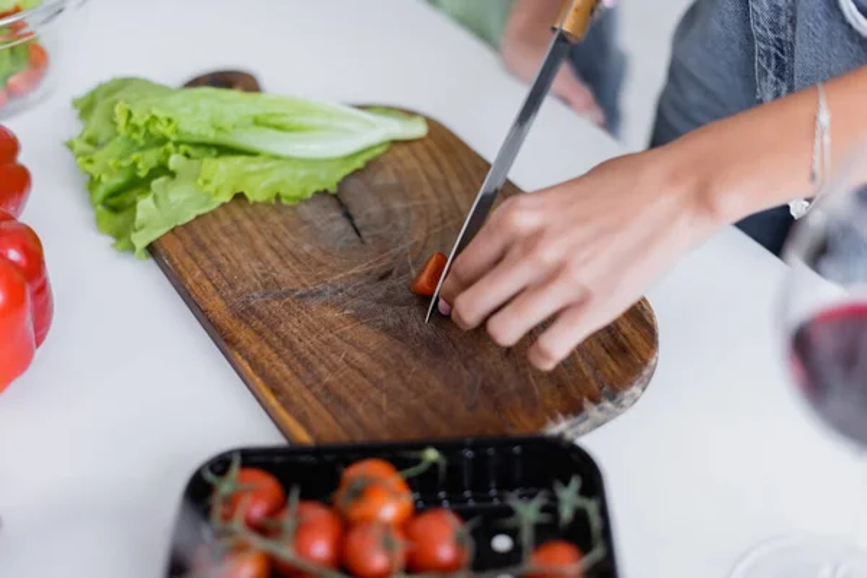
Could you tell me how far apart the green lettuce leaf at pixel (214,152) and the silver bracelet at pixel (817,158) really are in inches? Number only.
13.0
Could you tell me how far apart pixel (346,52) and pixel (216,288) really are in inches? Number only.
9.5
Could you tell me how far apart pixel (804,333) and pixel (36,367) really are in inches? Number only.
14.2
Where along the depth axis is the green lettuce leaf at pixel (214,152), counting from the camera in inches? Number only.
33.3
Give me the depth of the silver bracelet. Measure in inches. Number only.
26.7
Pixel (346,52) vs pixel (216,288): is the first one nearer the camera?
no
